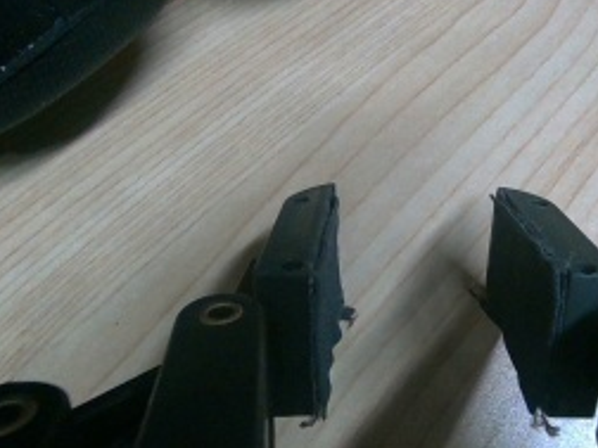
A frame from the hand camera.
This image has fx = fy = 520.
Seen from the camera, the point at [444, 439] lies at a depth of 9.5 cm.
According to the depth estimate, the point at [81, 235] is 12.0 cm from the camera.
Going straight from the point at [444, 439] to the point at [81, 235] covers 8.7 cm.
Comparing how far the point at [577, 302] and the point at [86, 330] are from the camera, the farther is the point at [86, 330].
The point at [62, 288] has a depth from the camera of 11.5 cm.
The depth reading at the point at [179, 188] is 12.3 cm.
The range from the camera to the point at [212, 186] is 12.3 cm.
